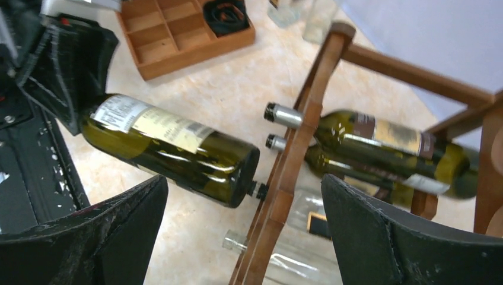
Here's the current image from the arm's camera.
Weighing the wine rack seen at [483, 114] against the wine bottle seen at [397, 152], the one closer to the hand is the wine bottle.
